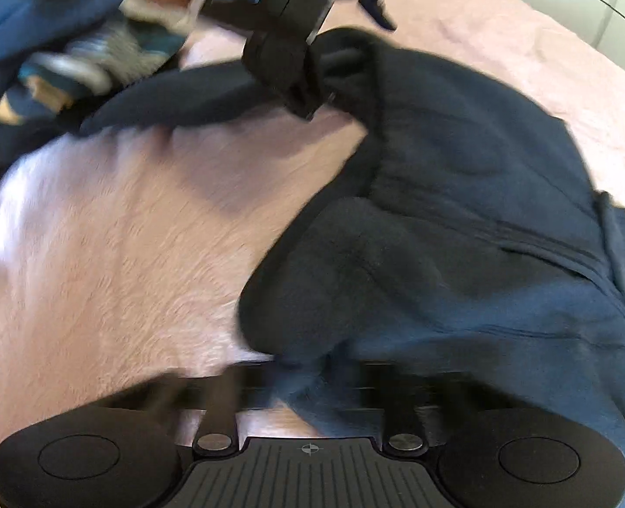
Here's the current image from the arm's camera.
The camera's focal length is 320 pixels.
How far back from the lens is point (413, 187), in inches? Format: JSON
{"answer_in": 7}
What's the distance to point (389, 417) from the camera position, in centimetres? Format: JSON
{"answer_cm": 7}
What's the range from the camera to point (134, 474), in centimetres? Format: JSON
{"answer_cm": 4}
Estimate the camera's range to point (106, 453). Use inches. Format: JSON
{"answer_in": 2}
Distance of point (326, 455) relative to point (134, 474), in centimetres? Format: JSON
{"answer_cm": 4}
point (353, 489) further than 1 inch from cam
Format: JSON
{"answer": true}
